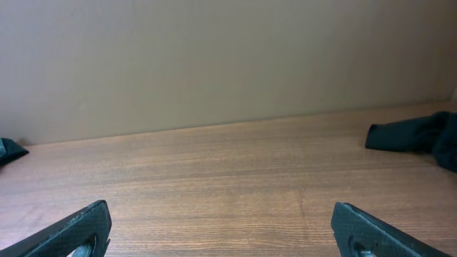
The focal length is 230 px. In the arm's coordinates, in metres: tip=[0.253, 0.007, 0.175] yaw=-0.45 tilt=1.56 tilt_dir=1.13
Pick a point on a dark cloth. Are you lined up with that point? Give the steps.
Dark cloth: at (423, 135)
Going straight down, the gripper lands: below the picture
Offset right in the picture ~ 0.314 m
Offset up in the picture ~ 0.282 m
Picture right, in the arm's axes = (cos(yaw), sin(yaw)) = (cos(-0.45), sin(-0.45)) = (0.900, -0.435)
Picture up, in the arm's axes = (-sin(yaw), cos(yaw)) = (0.435, 0.900)
Move = offset right * picture right + offset up * picture up = 0.314 * (0.900, -0.435) + 0.282 * (0.435, 0.900) = (0.405, 0.117) m
Goal = tip + move = (0.253, 0.007) + (0.405, 0.117) = (0.658, 0.124) m
Distance to move = sqrt(0.405**2 + 0.117**2) = 0.422 m
Lined up (within 0.02 m)? 0.422 >= 0.02, so no
